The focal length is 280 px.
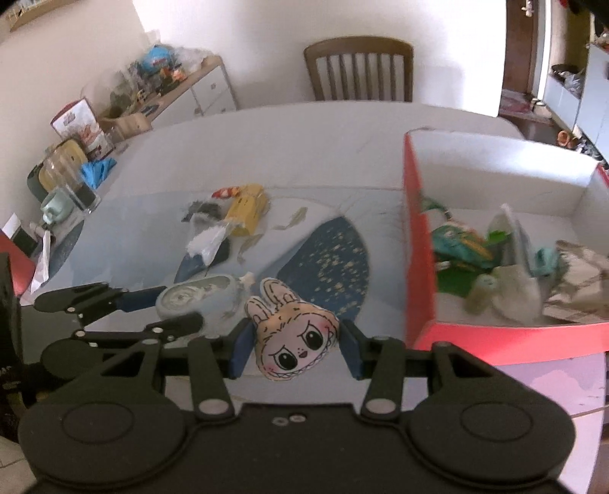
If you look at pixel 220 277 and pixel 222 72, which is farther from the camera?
pixel 222 72

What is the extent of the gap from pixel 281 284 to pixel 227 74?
4.453ft

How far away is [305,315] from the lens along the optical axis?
0.437 ft

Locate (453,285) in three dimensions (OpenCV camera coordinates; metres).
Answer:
(0.155, 0.026, 0.252)

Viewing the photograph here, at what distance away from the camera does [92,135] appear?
647mm

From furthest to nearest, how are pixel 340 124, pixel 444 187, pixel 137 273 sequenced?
pixel 340 124, pixel 137 273, pixel 444 187

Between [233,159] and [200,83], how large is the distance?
2.477ft

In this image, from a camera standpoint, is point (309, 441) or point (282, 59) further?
point (282, 59)

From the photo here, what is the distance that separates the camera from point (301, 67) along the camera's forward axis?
1045 millimetres

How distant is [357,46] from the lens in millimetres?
887

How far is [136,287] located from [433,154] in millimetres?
415

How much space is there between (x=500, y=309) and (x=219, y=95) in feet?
4.231

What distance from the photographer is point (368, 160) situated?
1.333ft

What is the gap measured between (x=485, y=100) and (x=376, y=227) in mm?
1185

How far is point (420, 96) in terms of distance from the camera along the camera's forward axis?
1029 mm

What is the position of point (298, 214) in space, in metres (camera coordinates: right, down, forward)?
(0.001, -0.059, 0.368)

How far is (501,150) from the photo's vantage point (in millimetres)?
238

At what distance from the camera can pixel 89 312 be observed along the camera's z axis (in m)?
0.189

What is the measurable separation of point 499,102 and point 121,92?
1620mm

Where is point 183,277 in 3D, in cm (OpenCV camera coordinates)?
(-14.9, 2.3, 34.7)

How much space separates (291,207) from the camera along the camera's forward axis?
0.379 meters

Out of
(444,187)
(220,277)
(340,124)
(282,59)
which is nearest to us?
(220,277)

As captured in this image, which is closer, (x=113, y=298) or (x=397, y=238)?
(x=113, y=298)
